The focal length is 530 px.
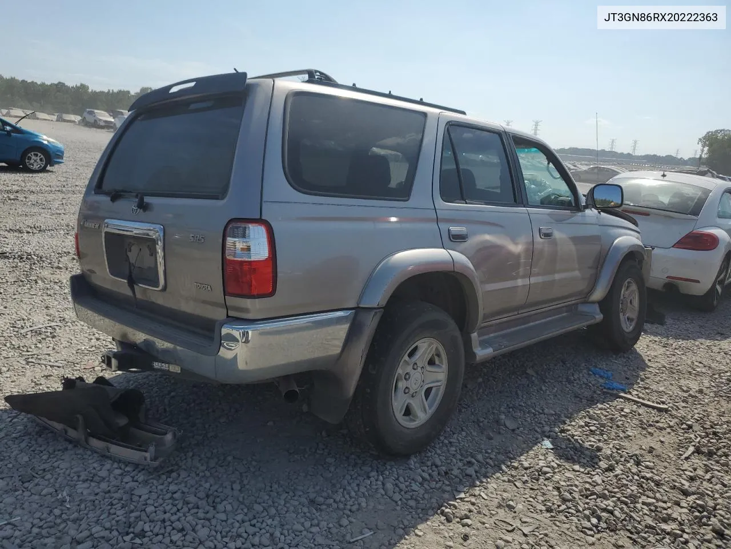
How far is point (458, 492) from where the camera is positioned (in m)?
2.85

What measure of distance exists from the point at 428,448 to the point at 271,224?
1746 millimetres

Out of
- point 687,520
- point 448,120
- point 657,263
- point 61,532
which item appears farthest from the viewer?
point 657,263

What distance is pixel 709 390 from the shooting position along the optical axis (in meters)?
4.39

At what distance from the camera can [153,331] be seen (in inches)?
105

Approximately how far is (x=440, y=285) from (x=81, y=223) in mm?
2219

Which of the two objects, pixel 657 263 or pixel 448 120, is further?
pixel 657 263

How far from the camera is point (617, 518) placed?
9.01ft

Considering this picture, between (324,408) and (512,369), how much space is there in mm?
2337

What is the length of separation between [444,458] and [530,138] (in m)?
2.55

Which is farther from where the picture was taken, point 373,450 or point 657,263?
point 657,263

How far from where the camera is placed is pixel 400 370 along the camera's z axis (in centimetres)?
298

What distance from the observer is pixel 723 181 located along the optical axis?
721 centimetres

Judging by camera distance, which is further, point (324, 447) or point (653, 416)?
point (653, 416)

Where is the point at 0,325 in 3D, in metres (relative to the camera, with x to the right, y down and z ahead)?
(-3.09, 0.43, 4.54)

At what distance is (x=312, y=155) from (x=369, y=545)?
1.83 meters

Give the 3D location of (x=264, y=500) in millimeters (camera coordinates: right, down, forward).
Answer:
(-499, 1115, 2646)

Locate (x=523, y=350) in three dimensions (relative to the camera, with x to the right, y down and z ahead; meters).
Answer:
(1.49, 0.72, 5.04)

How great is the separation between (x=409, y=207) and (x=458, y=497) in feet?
5.15

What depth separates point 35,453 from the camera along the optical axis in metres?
2.84

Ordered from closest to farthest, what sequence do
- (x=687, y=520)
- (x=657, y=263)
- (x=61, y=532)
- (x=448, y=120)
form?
(x=61, y=532) < (x=687, y=520) < (x=448, y=120) < (x=657, y=263)

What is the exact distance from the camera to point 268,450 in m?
3.07

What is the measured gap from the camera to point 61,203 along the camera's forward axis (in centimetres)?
1068
